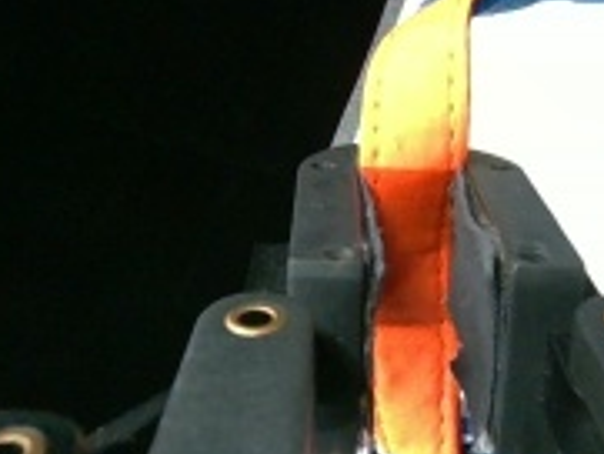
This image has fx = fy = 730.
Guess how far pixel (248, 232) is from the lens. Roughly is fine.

Somewhere near 1.37 m.

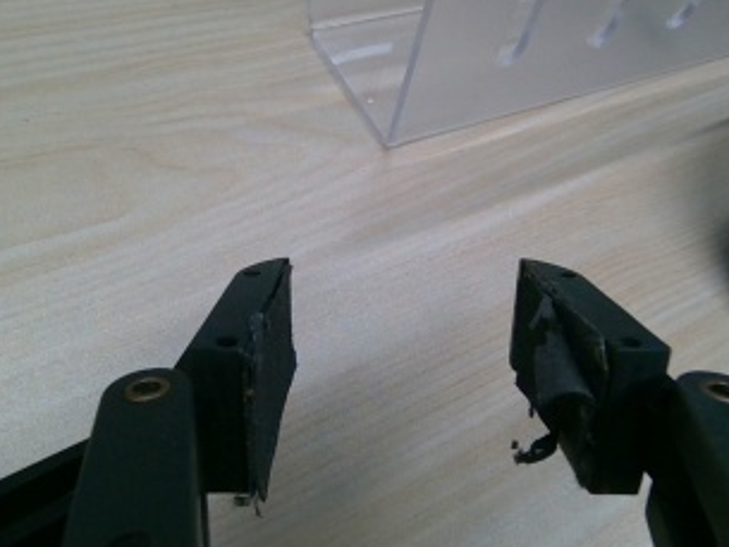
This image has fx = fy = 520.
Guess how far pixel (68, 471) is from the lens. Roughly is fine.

Somewhere near 0.06 m.

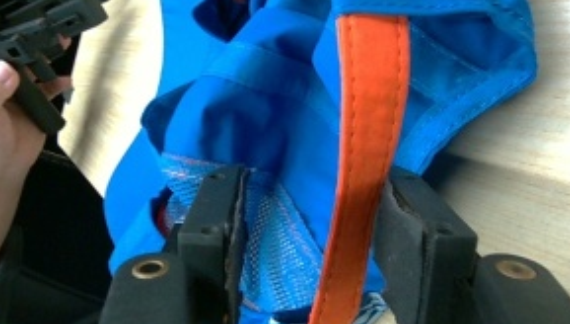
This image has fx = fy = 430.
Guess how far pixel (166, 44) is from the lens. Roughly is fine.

Somewhere near 0.28 m.

